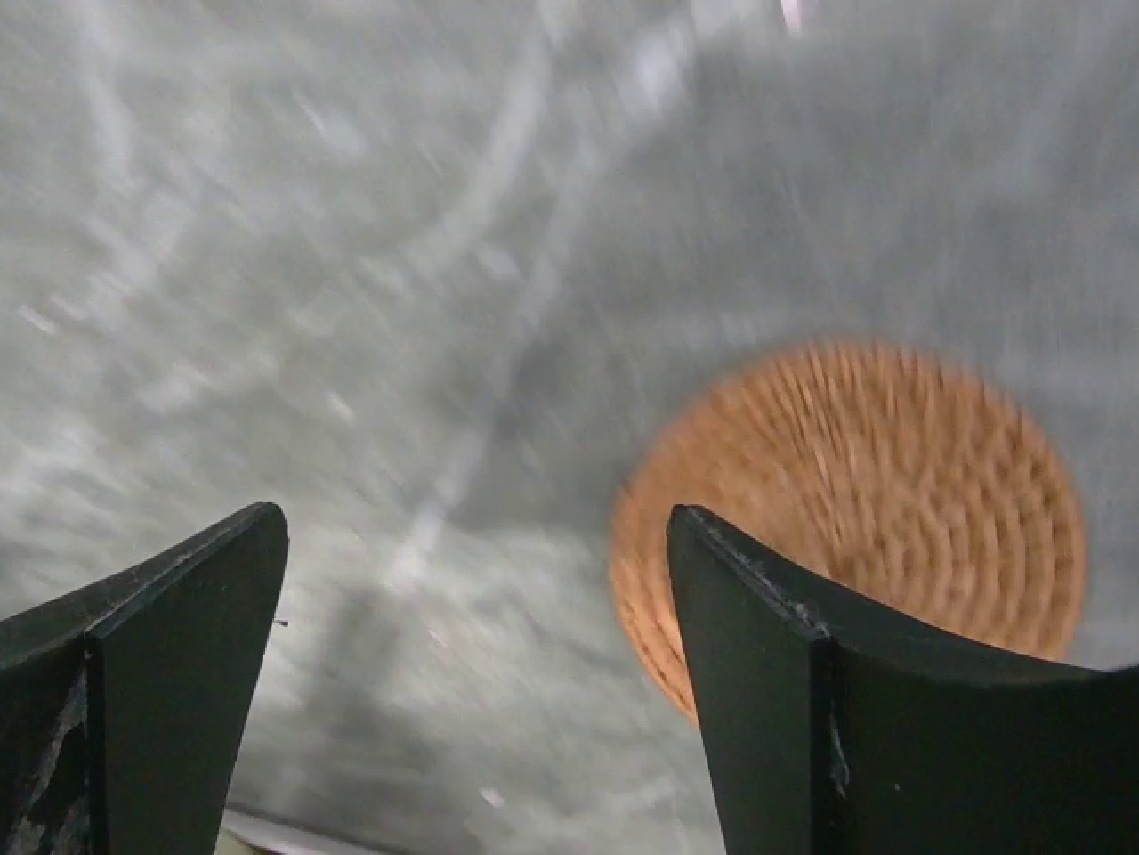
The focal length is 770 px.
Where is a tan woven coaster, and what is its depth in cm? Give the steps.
Pixel: (855, 453)
Edge pixels: (613, 555), (1070, 479)
Apparent span = sqrt((1070 - 613)^2 + (555 - 479)^2) = 463 px
Actual span ≈ 9.9 cm
Distance from the camera = focal length * actual span / apparent span = 770 * 9.9 / 463 = 16.5 cm
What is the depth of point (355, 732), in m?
0.208
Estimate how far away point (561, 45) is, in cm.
17.9
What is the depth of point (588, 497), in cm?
18.9
